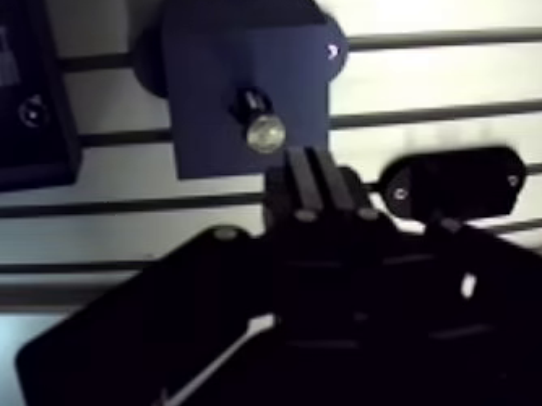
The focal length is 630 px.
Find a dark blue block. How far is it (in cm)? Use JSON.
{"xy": [240, 34], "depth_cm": 26.9}
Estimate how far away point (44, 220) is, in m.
0.399
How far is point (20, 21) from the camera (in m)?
0.330
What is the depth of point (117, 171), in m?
0.382
